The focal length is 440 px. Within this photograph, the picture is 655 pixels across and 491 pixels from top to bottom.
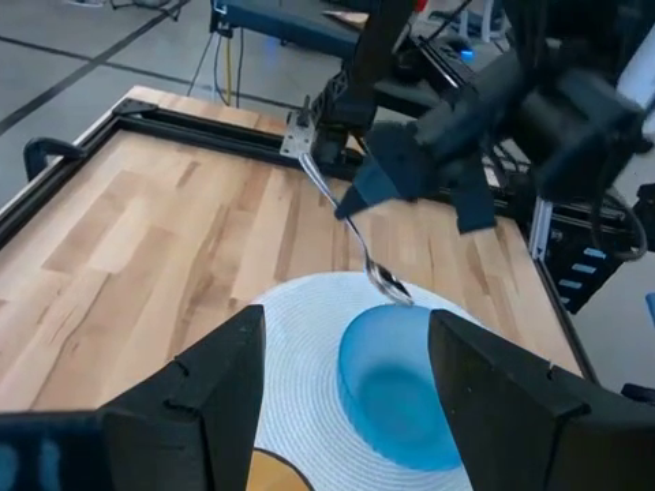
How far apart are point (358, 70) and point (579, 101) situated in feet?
1.274

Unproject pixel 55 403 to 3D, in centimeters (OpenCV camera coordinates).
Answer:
(-24.6, 14.2, 38.5)

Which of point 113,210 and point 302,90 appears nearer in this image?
point 113,210

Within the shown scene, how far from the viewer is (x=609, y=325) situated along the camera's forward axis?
1.935m

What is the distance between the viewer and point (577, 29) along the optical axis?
0.304 m

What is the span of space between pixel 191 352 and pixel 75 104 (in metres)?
2.747

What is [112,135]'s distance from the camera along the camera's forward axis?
0.724 meters

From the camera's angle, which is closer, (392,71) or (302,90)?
(392,71)

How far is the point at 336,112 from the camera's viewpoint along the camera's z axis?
2.239ft

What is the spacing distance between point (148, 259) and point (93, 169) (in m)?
0.212

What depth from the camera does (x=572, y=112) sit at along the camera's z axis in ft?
0.952

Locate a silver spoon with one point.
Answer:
(386, 281)

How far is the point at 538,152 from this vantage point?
309mm

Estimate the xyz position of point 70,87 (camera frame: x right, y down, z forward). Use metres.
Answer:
(-1.466, -0.898, 2.454)

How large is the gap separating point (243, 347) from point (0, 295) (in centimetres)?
49.9

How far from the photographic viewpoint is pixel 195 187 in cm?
67.2

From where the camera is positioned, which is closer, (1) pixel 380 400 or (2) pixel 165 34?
(1) pixel 380 400

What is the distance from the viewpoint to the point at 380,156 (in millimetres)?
318
